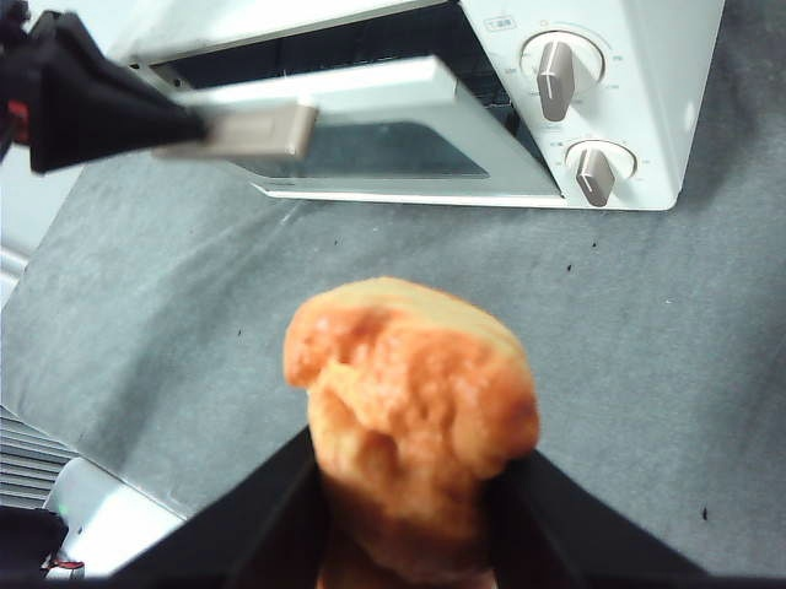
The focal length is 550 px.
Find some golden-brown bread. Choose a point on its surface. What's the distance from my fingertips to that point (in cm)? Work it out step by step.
Where the fingertips would meet: pixel (407, 425), depth ≈ 12.3 cm
Golden-brown bread: pixel (415, 379), depth ≈ 8.4 cm
Ahead = object depth − fingertip depth = 8.4 − 12.3 = -3.9 cm
Right of the fingertips ≈ 0.1 cm
Down from the fingertips ≈ -1.6 cm
Straight-line distance = √(ahead² + right² + down²) = √((-3.9)² + 0.1² + (-1.6)²) = 4.2 cm
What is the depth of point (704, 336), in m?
0.314
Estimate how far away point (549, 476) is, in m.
0.089
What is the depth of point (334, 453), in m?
0.088
